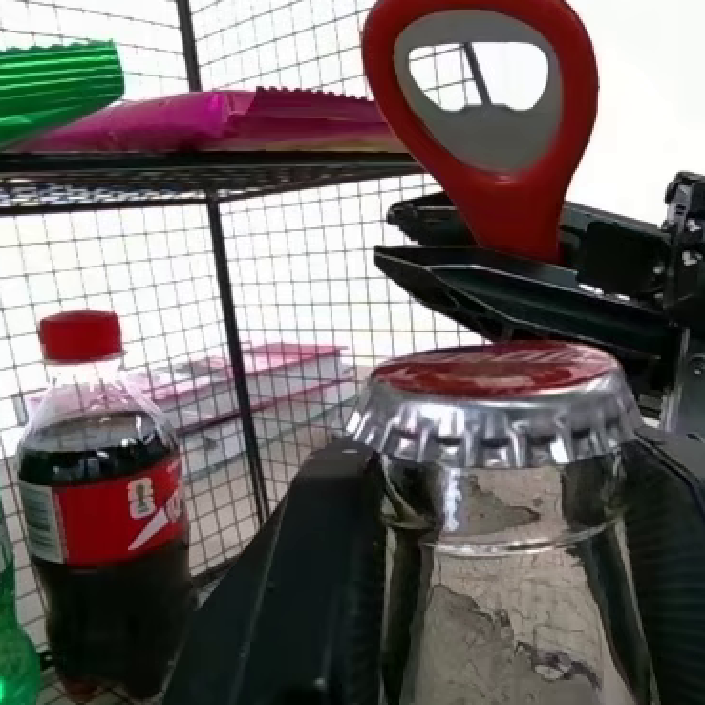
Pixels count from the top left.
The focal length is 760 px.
open gripper how much for the cola bottle located at [100, 465]? Report lengths in inches. -> 2.4
distance from camera to the cola bottle located at [100, 465]? Report lengths in inches. -> 11.8
